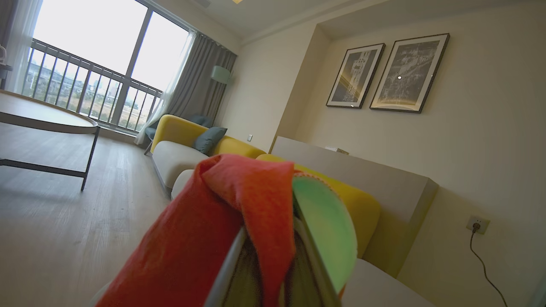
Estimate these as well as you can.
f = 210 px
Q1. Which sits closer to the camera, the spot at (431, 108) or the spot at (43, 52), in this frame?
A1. the spot at (431, 108)

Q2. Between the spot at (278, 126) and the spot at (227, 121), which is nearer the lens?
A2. the spot at (278, 126)

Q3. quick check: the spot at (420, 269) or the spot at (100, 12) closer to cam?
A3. the spot at (420, 269)

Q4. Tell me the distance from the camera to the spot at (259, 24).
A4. 2.78m

